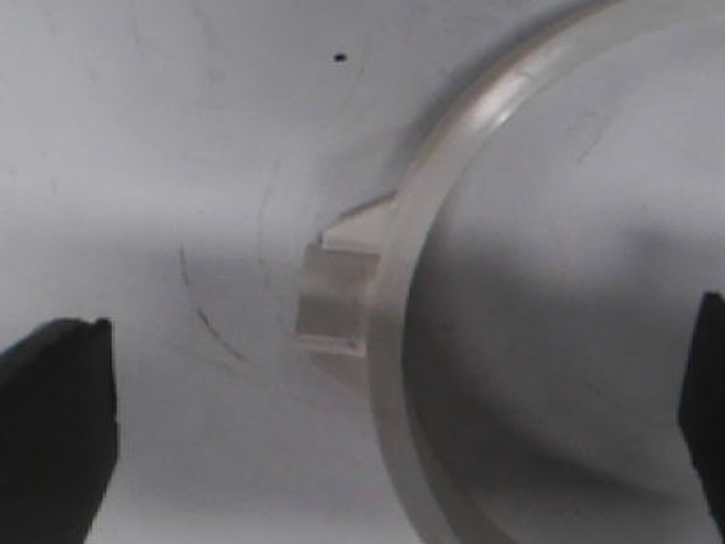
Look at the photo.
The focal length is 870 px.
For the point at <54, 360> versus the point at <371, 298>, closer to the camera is the point at <54, 360>.
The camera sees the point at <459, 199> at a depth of 15 cm.
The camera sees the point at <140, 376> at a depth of 16 cm.
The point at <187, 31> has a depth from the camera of 15 cm.
